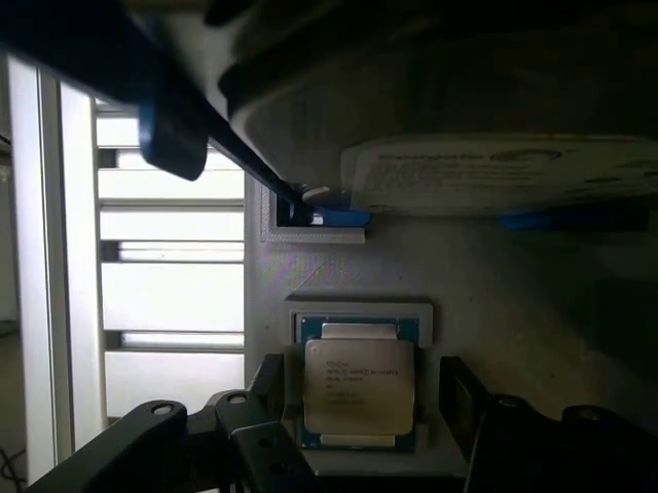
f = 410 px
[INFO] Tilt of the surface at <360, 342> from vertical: 78 degrees
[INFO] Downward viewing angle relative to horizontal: 85 degrees
